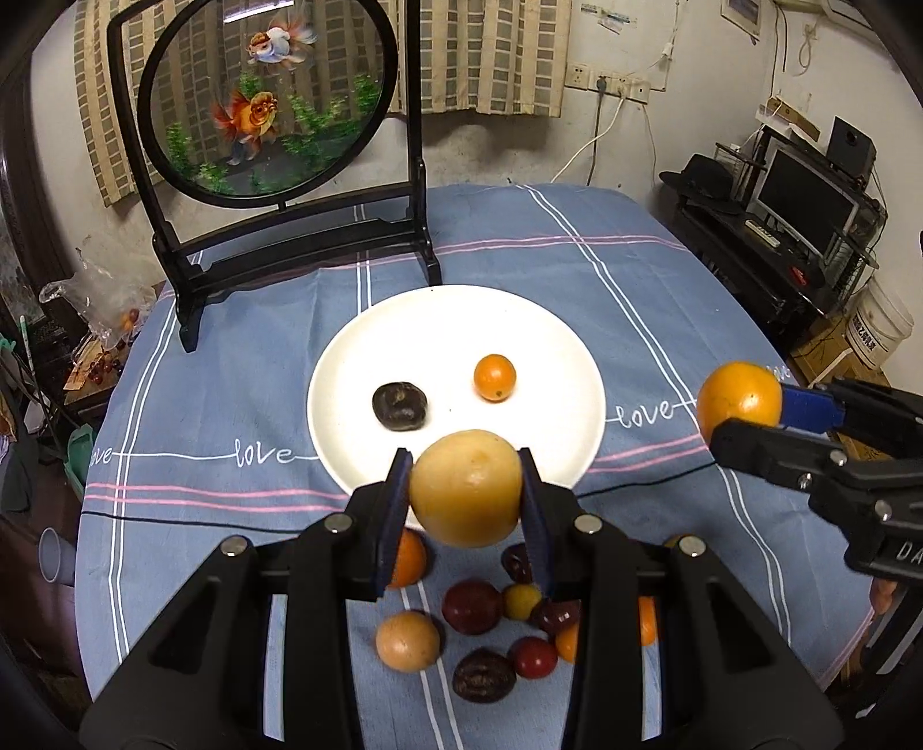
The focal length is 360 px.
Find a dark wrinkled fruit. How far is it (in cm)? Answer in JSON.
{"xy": [400, 405], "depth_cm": 28.6}
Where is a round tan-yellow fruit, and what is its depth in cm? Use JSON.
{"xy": [465, 488], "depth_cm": 9.4}
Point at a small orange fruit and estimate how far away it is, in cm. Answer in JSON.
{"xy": [495, 377], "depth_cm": 29.7}
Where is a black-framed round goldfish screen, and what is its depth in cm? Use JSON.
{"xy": [271, 98], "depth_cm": 25.6}
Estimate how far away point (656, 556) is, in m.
0.068
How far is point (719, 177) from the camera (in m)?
0.829
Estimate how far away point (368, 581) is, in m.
0.063
